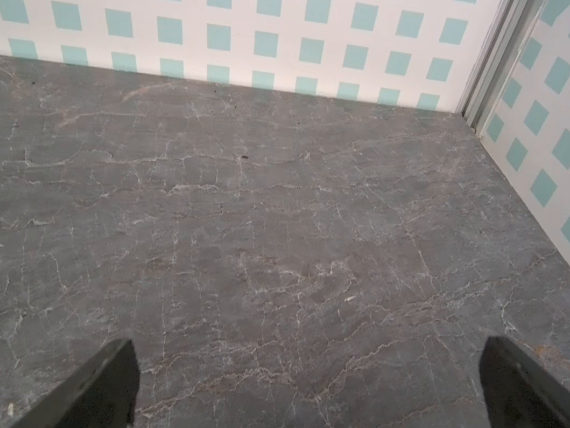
farther from camera (point column 60, row 23 vs point column 397, row 237): point column 60, row 23
depth reading for point column 412, row 128: 420 mm
point column 204, row 171 depth (from camera): 324 mm
